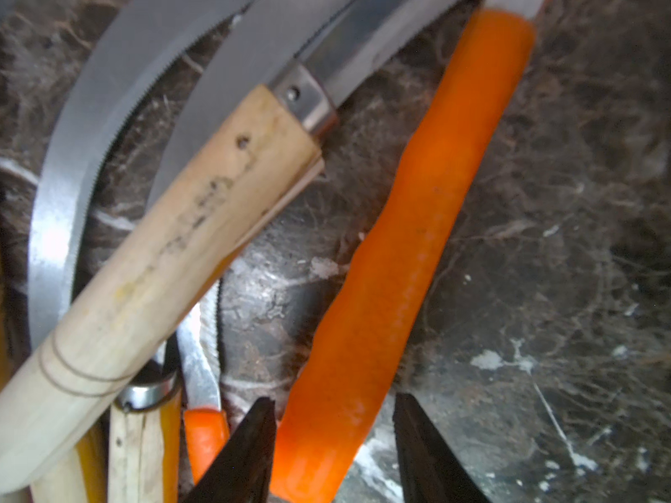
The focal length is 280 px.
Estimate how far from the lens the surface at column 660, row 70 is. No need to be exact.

Approx. 70 mm

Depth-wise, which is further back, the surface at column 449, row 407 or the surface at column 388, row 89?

The surface at column 449, row 407

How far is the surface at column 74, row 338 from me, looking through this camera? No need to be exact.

Approx. 69 mm

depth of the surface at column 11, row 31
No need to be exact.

Approx. 79 mm

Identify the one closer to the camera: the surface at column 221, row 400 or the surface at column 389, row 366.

The surface at column 389, row 366

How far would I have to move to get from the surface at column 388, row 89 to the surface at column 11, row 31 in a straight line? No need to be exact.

Approx. 107 mm

